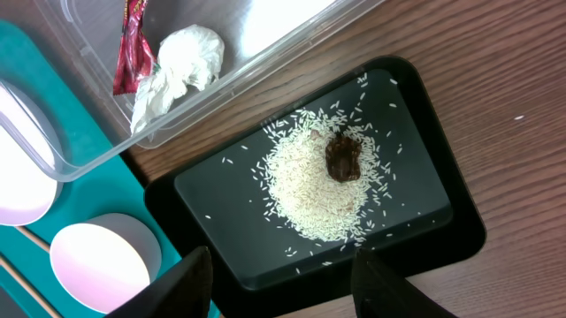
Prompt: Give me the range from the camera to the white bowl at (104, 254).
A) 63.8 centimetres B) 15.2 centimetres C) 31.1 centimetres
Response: C

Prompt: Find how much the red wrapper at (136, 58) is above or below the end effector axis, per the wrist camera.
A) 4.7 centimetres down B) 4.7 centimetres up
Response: B

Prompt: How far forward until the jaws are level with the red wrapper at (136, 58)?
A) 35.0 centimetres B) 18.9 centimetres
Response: B

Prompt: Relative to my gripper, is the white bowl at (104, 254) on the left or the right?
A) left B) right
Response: A

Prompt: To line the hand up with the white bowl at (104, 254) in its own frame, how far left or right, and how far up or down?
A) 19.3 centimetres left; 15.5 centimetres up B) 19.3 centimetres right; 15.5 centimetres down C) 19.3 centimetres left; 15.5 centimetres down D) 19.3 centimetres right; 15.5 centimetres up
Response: C

